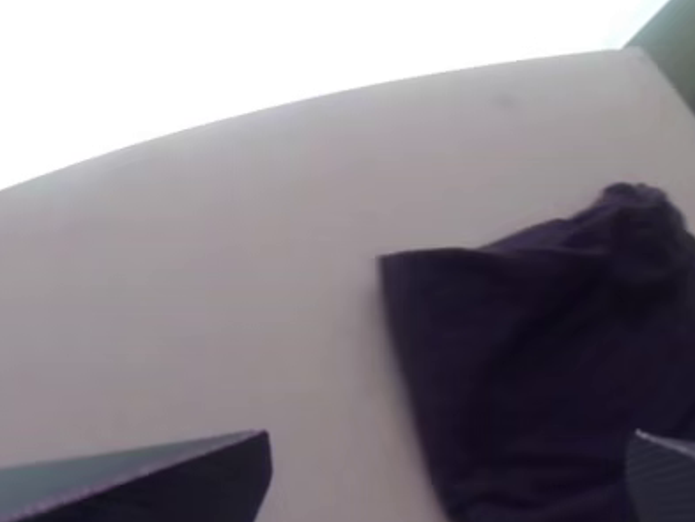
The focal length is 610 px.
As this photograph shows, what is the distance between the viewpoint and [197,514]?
0.083 m

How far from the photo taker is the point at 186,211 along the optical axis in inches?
13.62

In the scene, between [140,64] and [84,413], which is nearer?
[84,413]

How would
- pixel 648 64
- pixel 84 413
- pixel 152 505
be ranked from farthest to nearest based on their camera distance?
pixel 648 64
pixel 84 413
pixel 152 505

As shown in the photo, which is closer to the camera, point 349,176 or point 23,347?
point 23,347

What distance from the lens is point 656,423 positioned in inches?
14.34

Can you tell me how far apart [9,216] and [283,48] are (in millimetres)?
351

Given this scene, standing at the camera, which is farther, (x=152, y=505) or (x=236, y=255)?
(x=236, y=255)

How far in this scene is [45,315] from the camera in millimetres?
288

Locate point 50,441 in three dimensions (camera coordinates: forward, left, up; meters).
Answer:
(0.260, 0.146, -0.083)

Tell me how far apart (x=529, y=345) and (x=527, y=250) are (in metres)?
0.062

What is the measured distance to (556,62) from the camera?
0.567 metres

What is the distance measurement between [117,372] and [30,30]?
0.885 ft

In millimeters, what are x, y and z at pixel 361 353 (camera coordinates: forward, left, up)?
(341, -8, -52)

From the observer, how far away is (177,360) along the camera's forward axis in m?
0.303

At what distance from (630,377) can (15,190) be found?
403 millimetres

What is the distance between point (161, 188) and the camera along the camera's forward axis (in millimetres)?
347

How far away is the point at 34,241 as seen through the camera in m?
0.304

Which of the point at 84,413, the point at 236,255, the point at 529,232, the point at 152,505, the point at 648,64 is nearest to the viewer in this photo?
the point at 152,505

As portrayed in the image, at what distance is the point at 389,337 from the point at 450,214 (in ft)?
0.353

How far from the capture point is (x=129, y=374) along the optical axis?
291mm

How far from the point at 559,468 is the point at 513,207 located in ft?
0.647

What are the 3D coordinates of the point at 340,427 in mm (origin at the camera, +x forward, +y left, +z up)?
(315, 5, -88)
